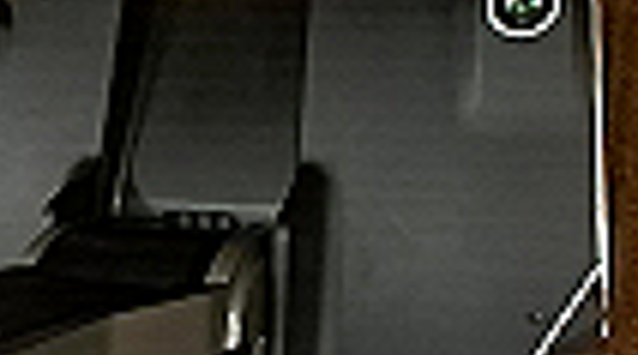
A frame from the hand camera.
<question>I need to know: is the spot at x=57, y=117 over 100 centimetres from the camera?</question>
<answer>No.</answer>
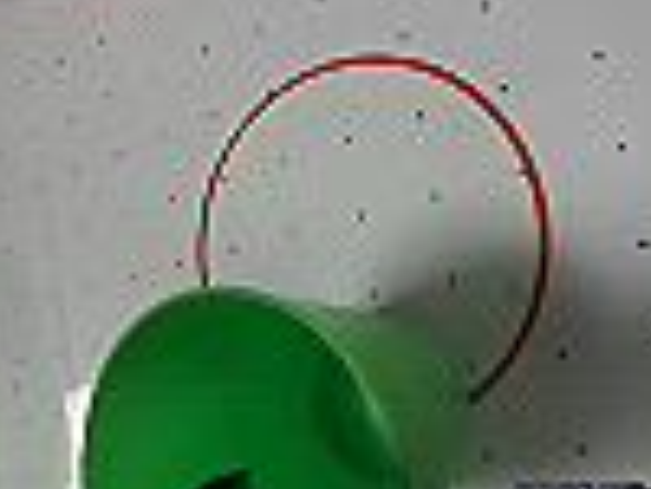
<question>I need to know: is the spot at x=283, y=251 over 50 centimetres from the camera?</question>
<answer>No.</answer>
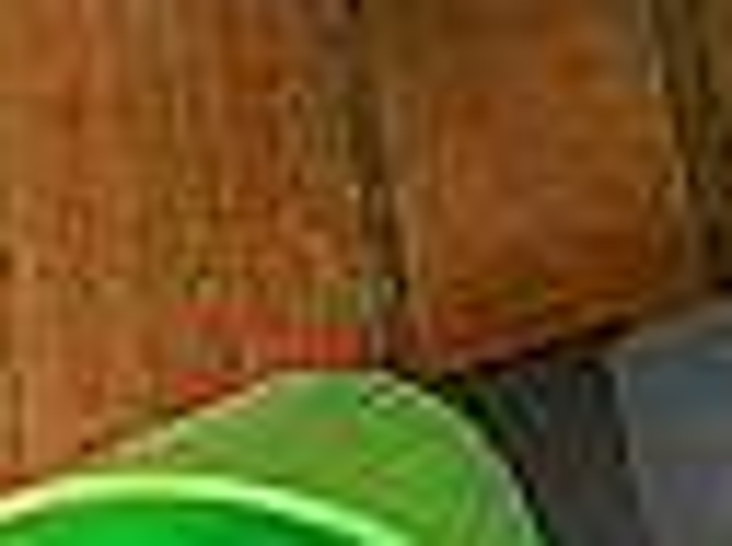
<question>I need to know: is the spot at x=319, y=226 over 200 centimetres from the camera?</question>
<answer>No.</answer>
